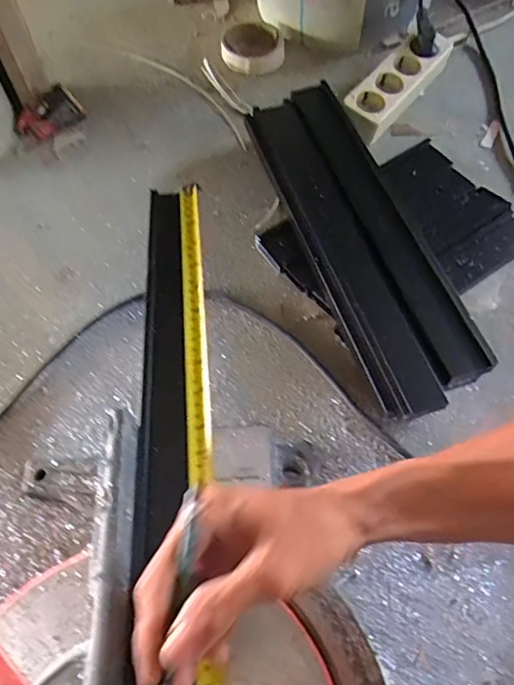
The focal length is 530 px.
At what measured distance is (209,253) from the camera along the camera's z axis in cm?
60.1

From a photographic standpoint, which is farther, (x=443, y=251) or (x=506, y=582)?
(x=443, y=251)

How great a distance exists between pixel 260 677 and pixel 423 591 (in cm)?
16.1

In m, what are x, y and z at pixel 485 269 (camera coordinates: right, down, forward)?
(0.246, -0.078, 0.575)

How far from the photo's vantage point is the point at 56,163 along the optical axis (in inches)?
26.98

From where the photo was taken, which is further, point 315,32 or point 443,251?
point 315,32

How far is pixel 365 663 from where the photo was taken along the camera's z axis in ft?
1.199

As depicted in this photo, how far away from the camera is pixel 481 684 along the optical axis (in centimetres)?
40.0

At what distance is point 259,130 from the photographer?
2.039 feet

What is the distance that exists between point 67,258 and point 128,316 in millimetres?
111

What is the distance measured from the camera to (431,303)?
0.501 m

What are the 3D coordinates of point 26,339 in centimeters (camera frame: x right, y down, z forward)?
(-24.1, -0.3, 56.0)

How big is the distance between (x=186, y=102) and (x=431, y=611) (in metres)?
0.665

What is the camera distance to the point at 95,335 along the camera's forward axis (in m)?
0.561

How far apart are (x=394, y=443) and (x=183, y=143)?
0.456m

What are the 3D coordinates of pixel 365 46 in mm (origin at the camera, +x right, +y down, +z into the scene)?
(155, -424, 766)

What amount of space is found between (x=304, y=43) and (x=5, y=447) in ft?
2.203

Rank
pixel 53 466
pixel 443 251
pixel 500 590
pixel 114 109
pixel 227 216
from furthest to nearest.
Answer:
pixel 114 109 → pixel 227 216 → pixel 443 251 → pixel 53 466 → pixel 500 590

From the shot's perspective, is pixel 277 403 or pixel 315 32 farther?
pixel 315 32

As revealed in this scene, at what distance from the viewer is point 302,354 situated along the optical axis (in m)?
0.536

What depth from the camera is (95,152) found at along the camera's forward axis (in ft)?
2.266

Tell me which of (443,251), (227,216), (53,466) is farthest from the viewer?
(227,216)

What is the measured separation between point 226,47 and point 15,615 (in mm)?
729
